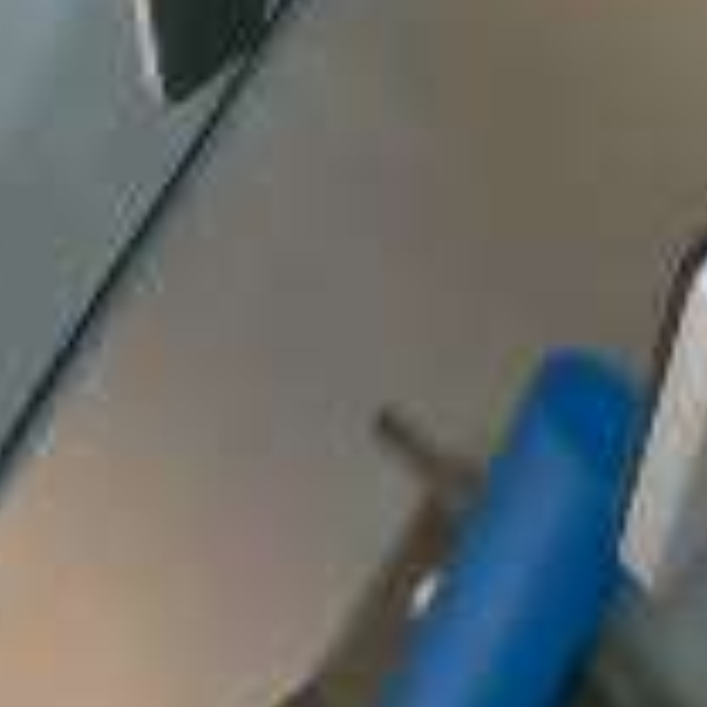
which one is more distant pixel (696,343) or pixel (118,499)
pixel (118,499)

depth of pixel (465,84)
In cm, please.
40.9

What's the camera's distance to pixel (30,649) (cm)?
43.1

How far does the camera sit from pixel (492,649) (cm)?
26.8

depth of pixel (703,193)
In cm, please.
36.9

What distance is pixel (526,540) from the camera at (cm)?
25.4

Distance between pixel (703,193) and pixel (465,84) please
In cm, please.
9.5

